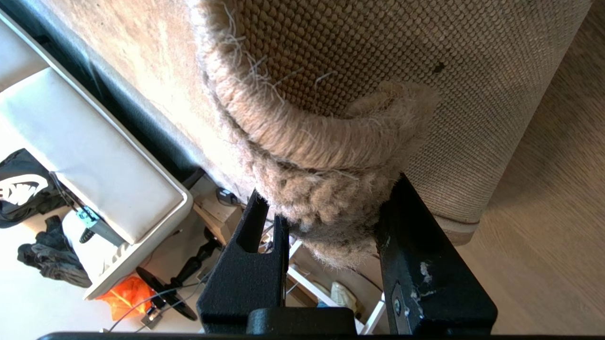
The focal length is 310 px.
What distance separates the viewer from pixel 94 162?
3.448 ft

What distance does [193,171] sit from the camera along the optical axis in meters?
1.354

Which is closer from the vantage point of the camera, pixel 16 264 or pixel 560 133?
pixel 560 133

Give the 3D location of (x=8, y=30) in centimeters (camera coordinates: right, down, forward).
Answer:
(-105.2, -50.1, 109.9)

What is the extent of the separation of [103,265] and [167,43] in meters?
0.911

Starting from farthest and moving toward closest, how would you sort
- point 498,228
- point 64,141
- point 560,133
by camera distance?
point 64,141, point 498,228, point 560,133

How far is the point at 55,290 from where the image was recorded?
50.95 inches

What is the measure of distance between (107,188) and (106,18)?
54.1cm

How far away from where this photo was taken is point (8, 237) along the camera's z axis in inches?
50.61

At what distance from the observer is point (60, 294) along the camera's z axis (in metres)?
1.297

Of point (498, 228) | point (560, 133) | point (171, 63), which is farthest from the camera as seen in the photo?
point (171, 63)

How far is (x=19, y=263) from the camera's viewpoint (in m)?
1.275

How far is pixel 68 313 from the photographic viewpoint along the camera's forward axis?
1291mm

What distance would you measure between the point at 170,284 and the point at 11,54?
1.111 metres

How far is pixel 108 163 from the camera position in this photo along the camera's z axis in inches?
41.97

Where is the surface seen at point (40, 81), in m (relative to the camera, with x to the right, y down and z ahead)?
(-0.926, -0.312, 1.075)

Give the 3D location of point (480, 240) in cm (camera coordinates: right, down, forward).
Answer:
(27.5, 10.9, 46.5)

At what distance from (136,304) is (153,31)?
3.999 feet

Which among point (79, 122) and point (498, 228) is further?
point (79, 122)

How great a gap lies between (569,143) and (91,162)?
124.1cm

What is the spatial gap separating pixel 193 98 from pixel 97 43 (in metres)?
0.485

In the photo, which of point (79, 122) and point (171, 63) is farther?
point (79, 122)

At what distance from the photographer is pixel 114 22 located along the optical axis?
785 mm
